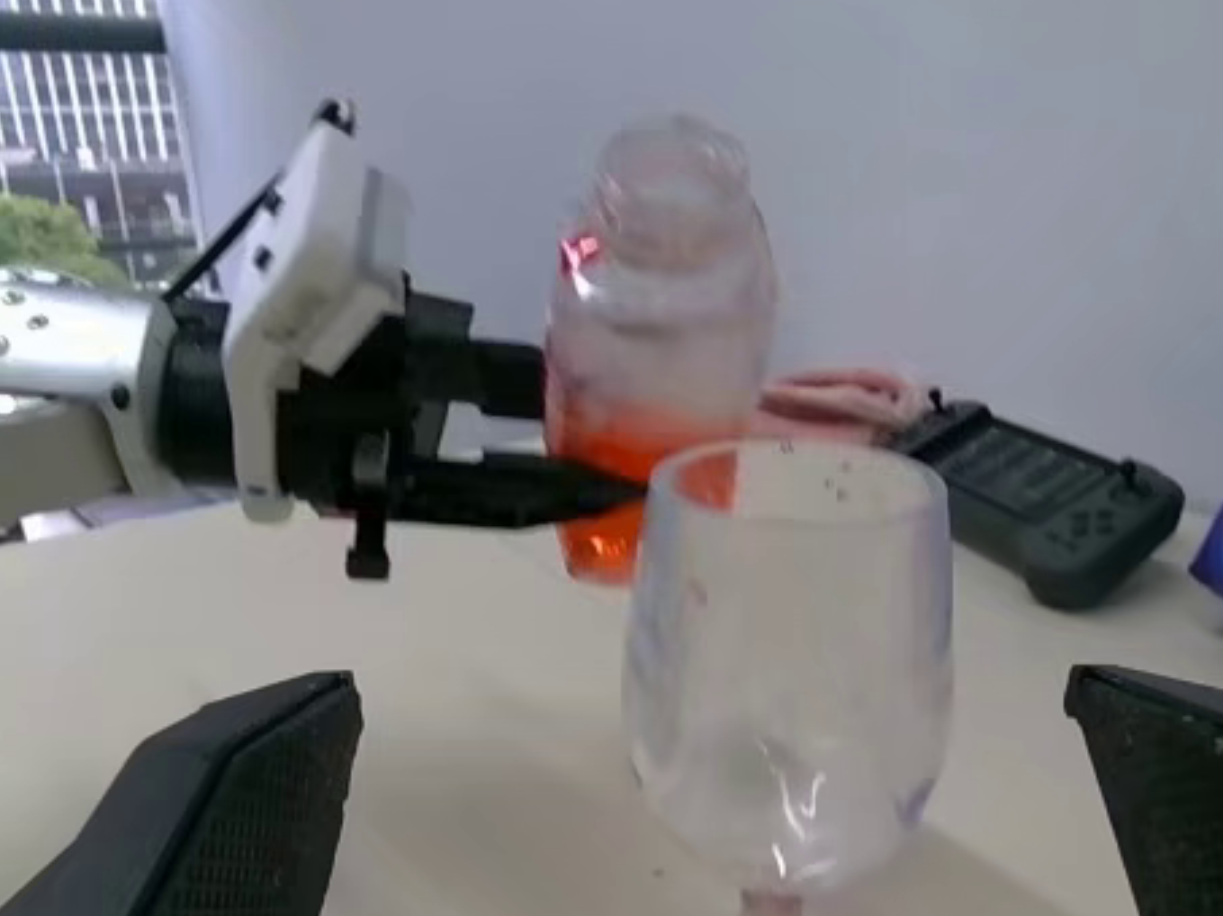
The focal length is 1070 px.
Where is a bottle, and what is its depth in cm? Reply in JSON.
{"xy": [665, 287], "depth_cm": 28.6}
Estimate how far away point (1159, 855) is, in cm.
8.8
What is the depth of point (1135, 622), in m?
0.53
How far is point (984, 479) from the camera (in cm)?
62.4
